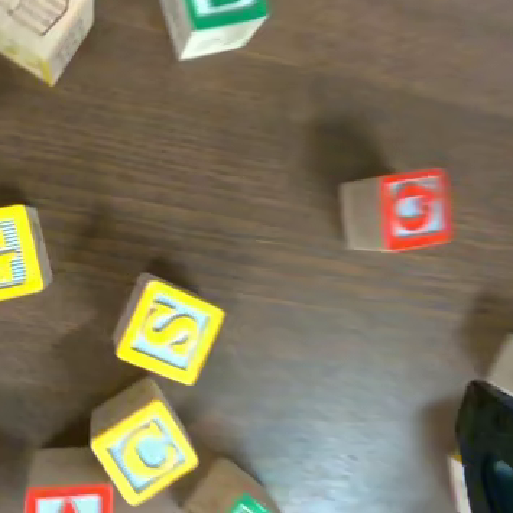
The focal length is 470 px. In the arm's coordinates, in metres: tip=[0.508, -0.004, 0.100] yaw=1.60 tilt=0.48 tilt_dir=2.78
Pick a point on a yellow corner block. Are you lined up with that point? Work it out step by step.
Yellow corner block: pixel (172, 322)
Spot straight below the gripper: (153, 344)
Error right in the image ≈ 0.006 m
Error up in the image ≈ 0.008 m
Image right, in the arm's axes = (cos(yaw), sin(yaw)) = (cos(1.60), sin(1.60)) = (-0.029, 1.000)
Image up, in the arm's axes = (-sin(yaw), cos(yaw)) = (-1.000, -0.029)
Move = error right × image right + error up × image up = 0.006 × (-0.029, 1.000) + 0.008 × (-1.000, -0.029) = (-0.008, 0.006) m
Goal = tip + move = (0.508, -0.004) + (-0.008, 0.006) = (0.500, 0.002) m
Distance to move = √((-0.008)² + 0.006²) = 0.010 m
Lined up (within 0.02 m)? 0.010 < 0.02, so yes
